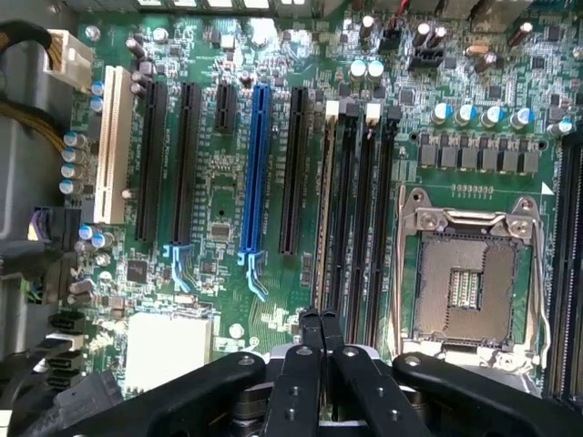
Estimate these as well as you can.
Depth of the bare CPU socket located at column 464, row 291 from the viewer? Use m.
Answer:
0.188 meters
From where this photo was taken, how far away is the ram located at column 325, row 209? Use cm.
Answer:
19.3 centimeters
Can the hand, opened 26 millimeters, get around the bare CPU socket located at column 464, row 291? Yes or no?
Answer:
No
